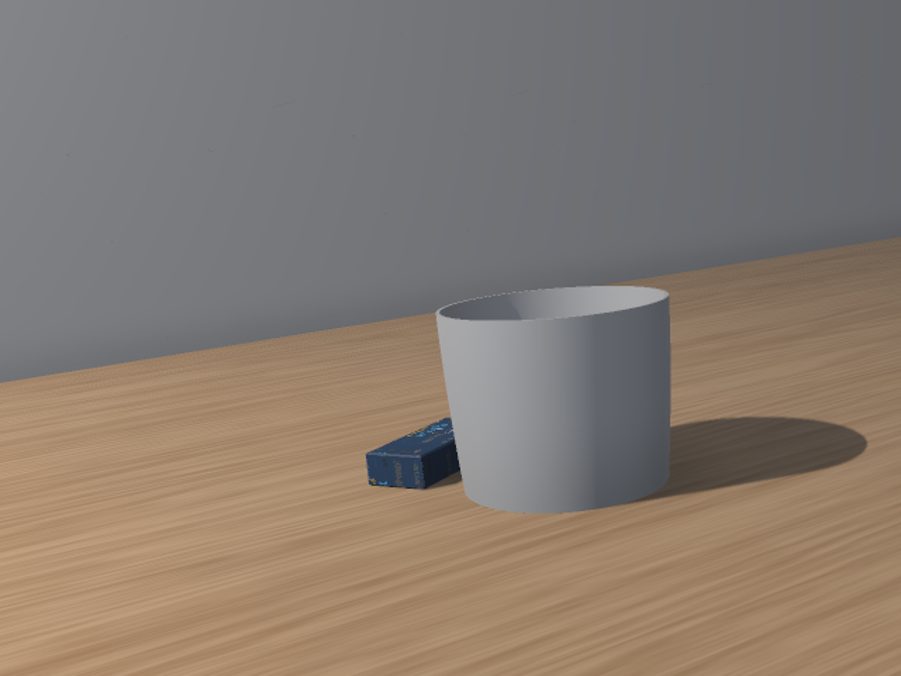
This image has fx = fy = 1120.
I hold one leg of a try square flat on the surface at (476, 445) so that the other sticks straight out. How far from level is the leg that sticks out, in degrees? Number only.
5
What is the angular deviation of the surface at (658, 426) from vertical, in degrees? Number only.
4
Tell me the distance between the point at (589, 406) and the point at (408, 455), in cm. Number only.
10.2
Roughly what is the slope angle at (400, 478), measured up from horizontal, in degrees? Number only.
90
